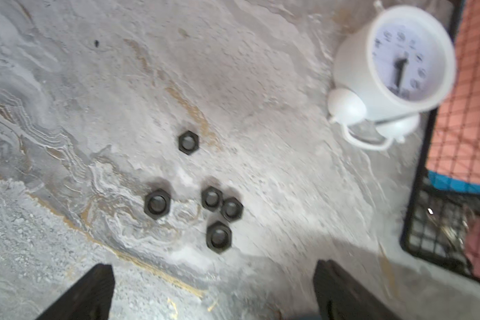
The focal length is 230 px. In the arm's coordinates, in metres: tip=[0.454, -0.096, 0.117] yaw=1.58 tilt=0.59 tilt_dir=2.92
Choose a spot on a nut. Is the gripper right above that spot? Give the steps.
Nut: pixel (219, 232)
Spot straight below the gripper: (196, 215)
Gap right in the picture ≈ 0.019 m
Gap up in the picture ≈ -0.013 m
Picture right, in the arm's axes = (cos(yaw), sin(yaw)) = (cos(1.58), sin(1.58)) = (-0.009, 1.000)
Picture up, in the arm's axes = (-sin(yaw), cos(yaw)) = (-1.000, -0.009)
Move = gap right × picture right + gap up × picture up = 0.019 × (-0.009, 1.000) + (-0.013) × (-1.000, -0.009) = (0.013, 0.019) m
Target = tip + move = (0.454, -0.096) + (0.013, 0.019) = (0.467, -0.077) m
Length of the move = √(0.013² + 0.019²) = 0.023 m
Lined up (within 0.02 m)? 0.023 ≥ 0.02, so no
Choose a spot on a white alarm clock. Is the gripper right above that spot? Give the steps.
White alarm clock: pixel (394, 61)
Spot straight below the gripper: (196, 215)
Gap right in the picture ≈ 0.171 m
Gap up in the picture ≈ 0.122 m
Picture right, in the arm's axes = (cos(yaw), sin(yaw)) = (cos(1.58), sin(1.58)) = (-0.009, 1.000)
Picture up, in the arm's axes = (-sin(yaw), cos(yaw)) = (-1.000, -0.009)
Move = gap right × picture right + gap up × picture up = 0.171 × (-0.009, 1.000) + 0.122 × (-1.000, -0.009) = (-0.124, 0.170) m
Target = tip + move = (0.454, -0.096) + (-0.124, 0.170) = (0.330, 0.074) m
Length of the move = √((-0.124)² + 0.170²) = 0.210 m
Lined up (within 0.02 m)? 0.210 ≥ 0.02, so no
